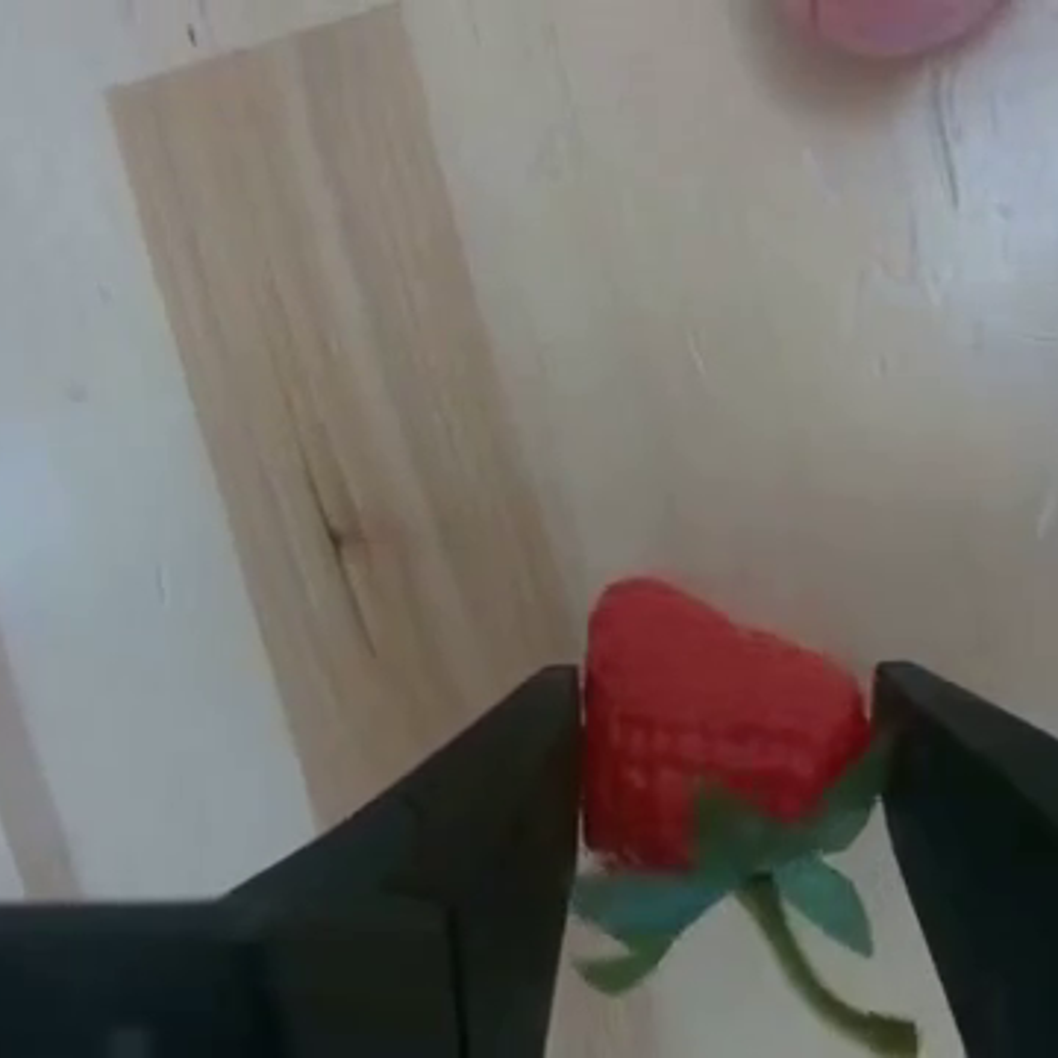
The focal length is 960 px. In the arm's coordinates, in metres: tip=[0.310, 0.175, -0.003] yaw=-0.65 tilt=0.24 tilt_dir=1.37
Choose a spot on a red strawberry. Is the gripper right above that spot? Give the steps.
Red strawberry: at (709, 730)
Where the gripper would land: (732, 696)
Gap right in the image ≈ -0.001 m
Gap up in the image ≈ 0.000 m
Image right, in the arm's axes = (cos(yaw), sin(yaw)) = (cos(-0.65), sin(-0.65)) = (0.796, -0.605)
Image up, in the arm's axes = (-sin(yaw), cos(yaw)) = (0.605, 0.796)
Move = gap right × image right + gap up × image up = -0.001 × (0.796, -0.605) + 0.000 × (0.605, 0.796) = (-0.001, 0.001) m
New position = tip + move = (0.310, 0.175) + (-0.001, 0.001) = (0.309, 0.176) m
Length of the move = √((-0.001)² + 0.001²) = 0.001 m
Lined up (within 0.02 m)? 0.001 < 0.02, so yes
